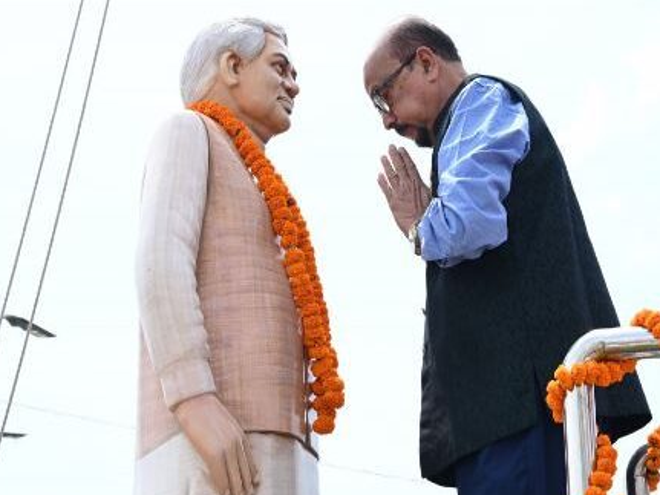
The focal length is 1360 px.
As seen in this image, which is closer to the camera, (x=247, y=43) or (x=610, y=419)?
(x=610, y=419)

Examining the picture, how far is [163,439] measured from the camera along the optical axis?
10.5 feet

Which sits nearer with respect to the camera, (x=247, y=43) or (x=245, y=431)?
(x=245, y=431)

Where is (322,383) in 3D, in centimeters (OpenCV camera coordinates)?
(-2, 34, 336)

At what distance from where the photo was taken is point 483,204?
3.08m

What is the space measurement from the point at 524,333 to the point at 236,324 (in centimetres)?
69

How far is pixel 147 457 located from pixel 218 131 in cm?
88

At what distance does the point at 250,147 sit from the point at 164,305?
580 millimetres

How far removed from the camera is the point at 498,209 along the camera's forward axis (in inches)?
122

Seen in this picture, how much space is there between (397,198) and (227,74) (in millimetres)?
627

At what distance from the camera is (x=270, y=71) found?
12.3 feet

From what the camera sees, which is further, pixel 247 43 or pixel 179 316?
pixel 247 43

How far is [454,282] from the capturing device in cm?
323

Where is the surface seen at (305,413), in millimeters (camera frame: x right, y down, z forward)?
(-60, 405, 3339)

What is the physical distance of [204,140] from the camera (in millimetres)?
3482

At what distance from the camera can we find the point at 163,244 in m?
3.26

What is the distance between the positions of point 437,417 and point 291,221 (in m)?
0.67

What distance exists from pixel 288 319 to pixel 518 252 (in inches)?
23.4

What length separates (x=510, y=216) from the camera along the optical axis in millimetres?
3207

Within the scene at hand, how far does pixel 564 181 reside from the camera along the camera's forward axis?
3308 millimetres

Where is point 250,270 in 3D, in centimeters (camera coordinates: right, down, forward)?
(-20, 6, 335)
